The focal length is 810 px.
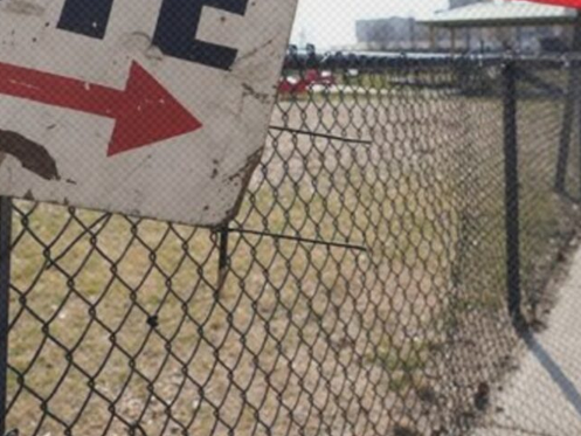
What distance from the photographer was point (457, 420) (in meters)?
3.51

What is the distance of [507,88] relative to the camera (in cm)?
445

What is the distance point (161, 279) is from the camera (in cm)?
553

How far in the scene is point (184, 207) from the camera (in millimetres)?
1261

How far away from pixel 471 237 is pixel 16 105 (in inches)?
157

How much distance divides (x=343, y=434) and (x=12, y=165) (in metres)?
2.41

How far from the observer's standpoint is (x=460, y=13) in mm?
36984

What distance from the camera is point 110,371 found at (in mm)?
4148

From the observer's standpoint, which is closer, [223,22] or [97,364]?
[223,22]

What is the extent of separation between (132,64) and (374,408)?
2818 millimetres

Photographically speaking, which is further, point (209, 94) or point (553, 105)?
point (553, 105)

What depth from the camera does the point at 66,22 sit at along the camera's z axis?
116 cm

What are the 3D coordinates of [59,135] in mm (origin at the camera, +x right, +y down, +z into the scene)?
(-334, -120, 1169)

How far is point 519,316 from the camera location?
4693 millimetres

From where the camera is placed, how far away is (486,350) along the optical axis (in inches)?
164

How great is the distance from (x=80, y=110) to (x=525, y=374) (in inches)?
132

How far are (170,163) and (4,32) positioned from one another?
305 millimetres

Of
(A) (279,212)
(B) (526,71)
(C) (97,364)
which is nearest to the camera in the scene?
(C) (97,364)

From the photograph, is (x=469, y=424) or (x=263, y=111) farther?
(x=469, y=424)

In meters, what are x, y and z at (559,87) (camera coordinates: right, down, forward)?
(2.49, -1.21, 7.47)

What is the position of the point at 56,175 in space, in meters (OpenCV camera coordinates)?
(-0.34, -0.06, 1.17)

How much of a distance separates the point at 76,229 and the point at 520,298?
12.7ft

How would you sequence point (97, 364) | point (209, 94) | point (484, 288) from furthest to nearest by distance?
point (484, 288) → point (97, 364) → point (209, 94)
